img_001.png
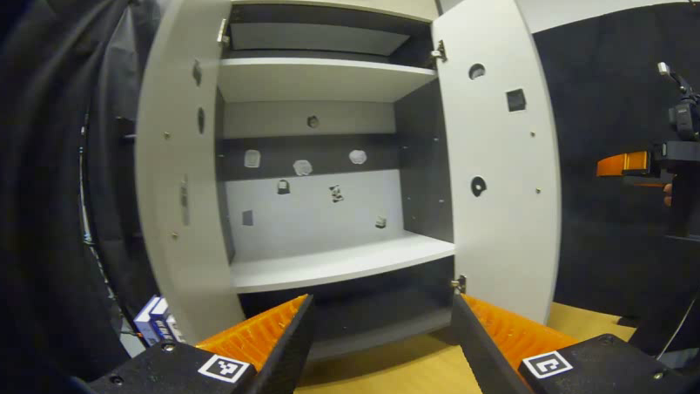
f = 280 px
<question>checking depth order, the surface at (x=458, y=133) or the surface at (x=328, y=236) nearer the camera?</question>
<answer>The surface at (x=458, y=133)</answer>
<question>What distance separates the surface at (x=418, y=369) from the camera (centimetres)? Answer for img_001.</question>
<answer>51.9 centimeters</answer>
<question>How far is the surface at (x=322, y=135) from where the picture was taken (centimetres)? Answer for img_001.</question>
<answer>72.9 centimeters</answer>
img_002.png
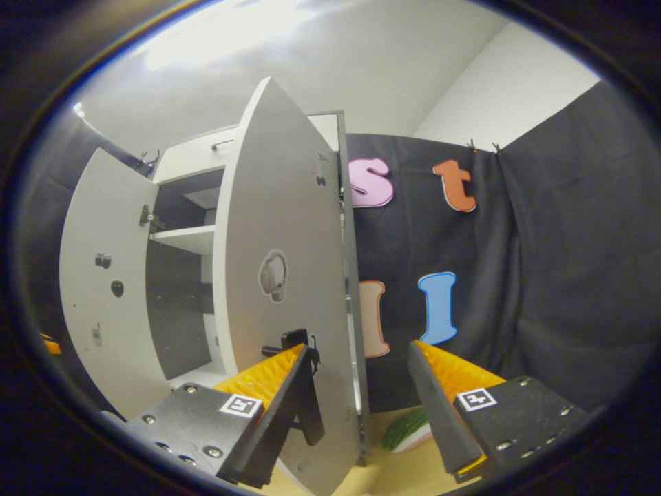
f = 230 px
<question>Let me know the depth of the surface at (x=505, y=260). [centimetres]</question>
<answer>78.1 centimeters</answer>
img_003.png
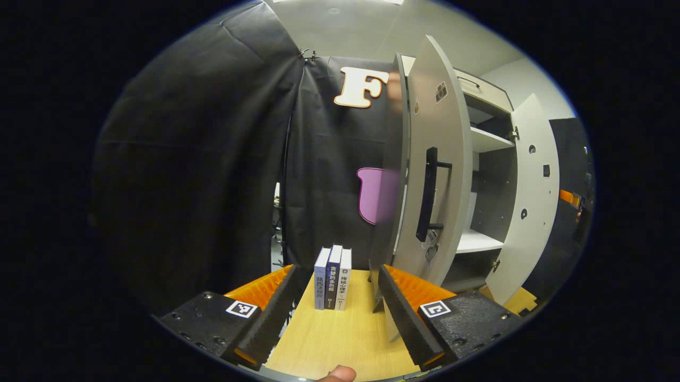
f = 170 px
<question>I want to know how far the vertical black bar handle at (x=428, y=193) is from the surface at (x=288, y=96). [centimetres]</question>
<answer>68.6 centimeters</answer>
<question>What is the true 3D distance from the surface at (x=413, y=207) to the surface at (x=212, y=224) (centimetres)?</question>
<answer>56.3 centimeters</answer>
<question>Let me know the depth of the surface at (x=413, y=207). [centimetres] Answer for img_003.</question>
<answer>32.8 centimeters</answer>
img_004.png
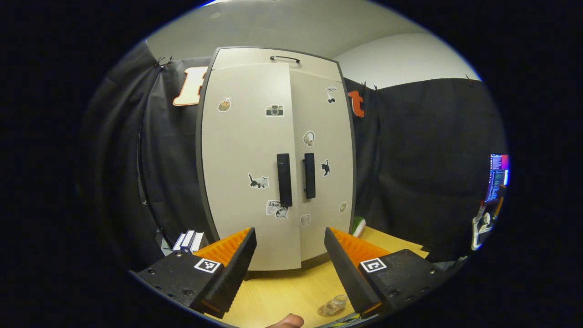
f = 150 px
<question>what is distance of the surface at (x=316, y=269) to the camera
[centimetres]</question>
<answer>49.3 centimeters</answer>
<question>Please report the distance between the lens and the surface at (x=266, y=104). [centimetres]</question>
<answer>32.9 centimeters</answer>
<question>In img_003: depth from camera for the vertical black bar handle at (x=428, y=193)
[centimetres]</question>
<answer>17.9 centimeters</answer>
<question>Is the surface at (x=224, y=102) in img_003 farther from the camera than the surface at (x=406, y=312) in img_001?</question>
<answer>No</answer>
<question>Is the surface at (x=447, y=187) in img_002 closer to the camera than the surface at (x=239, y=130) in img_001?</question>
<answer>No</answer>
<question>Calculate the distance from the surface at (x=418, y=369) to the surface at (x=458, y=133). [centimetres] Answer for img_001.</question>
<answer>60.1 centimeters</answer>
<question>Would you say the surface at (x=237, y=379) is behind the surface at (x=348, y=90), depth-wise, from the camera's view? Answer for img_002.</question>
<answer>No</answer>
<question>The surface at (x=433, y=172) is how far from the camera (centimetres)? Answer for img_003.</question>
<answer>16.8 centimeters</answer>
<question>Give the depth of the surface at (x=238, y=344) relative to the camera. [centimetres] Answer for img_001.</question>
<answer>9.5 centimeters</answer>
